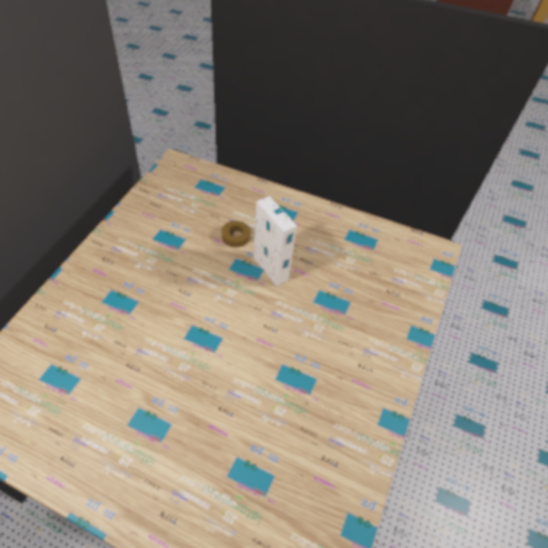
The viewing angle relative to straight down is 39 deg.
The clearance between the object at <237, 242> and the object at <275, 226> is 3.8 cm.
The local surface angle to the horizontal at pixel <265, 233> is 90 deg.
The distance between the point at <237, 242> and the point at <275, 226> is 16.9 cm.
